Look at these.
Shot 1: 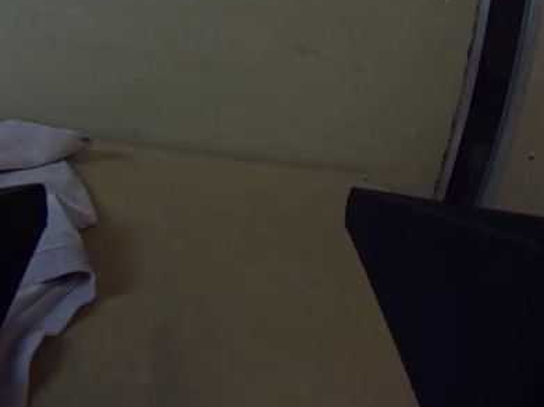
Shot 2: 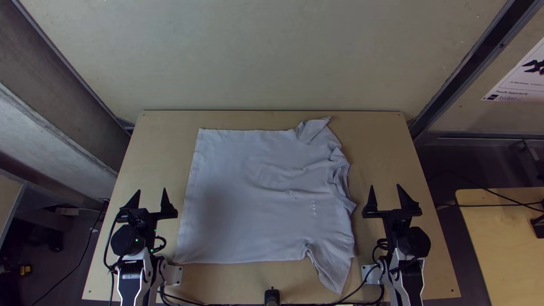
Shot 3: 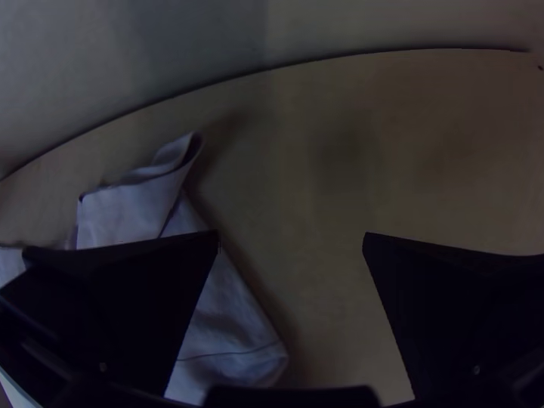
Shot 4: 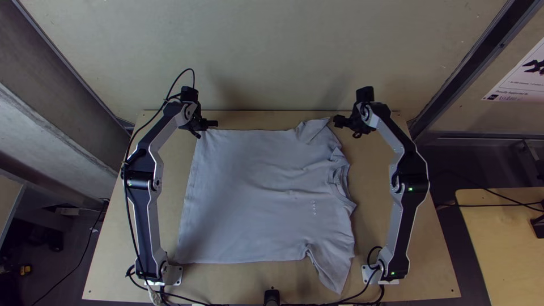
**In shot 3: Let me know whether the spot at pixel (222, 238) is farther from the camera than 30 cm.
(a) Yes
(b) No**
b

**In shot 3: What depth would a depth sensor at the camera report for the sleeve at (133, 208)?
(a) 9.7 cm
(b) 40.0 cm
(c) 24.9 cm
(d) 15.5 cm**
d

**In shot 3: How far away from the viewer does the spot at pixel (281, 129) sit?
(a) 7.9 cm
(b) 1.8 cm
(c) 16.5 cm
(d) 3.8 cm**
c

